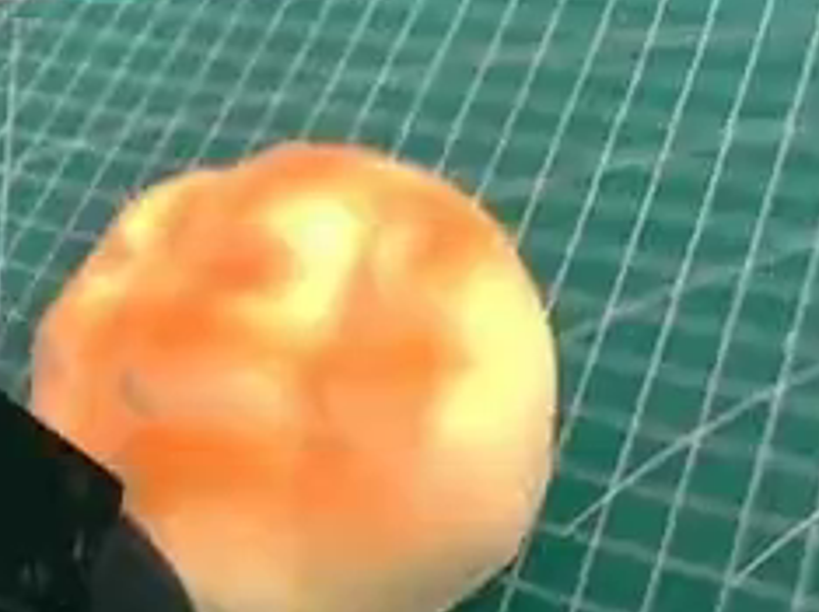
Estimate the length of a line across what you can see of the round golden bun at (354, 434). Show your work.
Actual size ≈ 7.6 cm
Endpoints: (165, 179), (471, 592)
Size in the image = √((471 - 165)² + (592 - 179)²) = 514 px
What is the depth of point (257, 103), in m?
0.273
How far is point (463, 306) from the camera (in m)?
0.182
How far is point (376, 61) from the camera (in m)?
0.272
